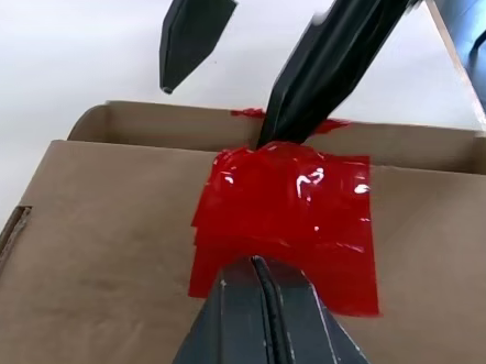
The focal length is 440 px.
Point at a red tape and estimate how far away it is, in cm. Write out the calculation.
Position in the image: (289, 202)
Endpoints: (196, 214), (370, 235)
Span in pixels = sqrt((370 - 196)^2 + (235 - 214)^2) = 175 px
Actual span ≈ 4.5 cm
Distance = focal length * actual span / span in pixels = 440 * 4.5 / 175 = 11.3 cm
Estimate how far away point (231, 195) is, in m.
0.12
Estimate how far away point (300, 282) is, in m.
0.08
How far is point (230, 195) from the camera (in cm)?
11.6
